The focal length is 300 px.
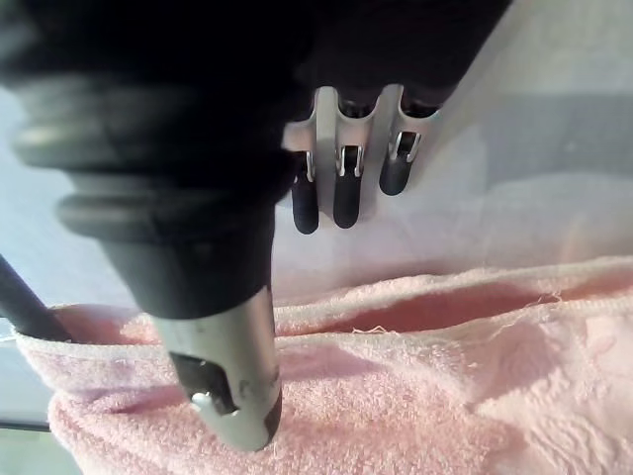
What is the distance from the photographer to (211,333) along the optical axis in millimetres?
62

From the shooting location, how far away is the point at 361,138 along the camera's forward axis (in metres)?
0.111

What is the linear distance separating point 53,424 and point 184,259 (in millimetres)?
168

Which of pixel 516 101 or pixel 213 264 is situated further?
pixel 516 101

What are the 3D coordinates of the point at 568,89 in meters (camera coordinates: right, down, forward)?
(0.094, -0.058, 0.106)

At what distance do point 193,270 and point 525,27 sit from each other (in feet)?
0.413

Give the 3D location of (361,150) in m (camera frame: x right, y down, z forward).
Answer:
(0.021, -0.039, 0.117)

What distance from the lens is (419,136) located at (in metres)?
0.111

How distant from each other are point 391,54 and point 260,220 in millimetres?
45

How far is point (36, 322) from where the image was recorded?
0.155 meters

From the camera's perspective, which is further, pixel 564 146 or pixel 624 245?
pixel 624 245

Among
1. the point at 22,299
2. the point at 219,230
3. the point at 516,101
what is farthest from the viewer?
the point at 22,299

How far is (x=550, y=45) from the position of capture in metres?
0.098

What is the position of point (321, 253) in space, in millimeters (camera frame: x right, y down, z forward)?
(7, 2, 157)

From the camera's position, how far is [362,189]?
0.138 metres

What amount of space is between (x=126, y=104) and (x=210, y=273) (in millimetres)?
29

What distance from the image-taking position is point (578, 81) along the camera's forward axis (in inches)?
4.08

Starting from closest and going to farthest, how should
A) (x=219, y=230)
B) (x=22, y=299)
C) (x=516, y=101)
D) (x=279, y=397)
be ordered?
(x=219, y=230), (x=279, y=397), (x=516, y=101), (x=22, y=299)

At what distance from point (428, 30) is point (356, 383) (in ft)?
0.451

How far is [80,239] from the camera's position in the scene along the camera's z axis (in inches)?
6.39

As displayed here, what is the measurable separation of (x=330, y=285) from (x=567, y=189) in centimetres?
11.7

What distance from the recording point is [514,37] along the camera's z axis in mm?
97

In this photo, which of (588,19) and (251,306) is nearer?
(251,306)
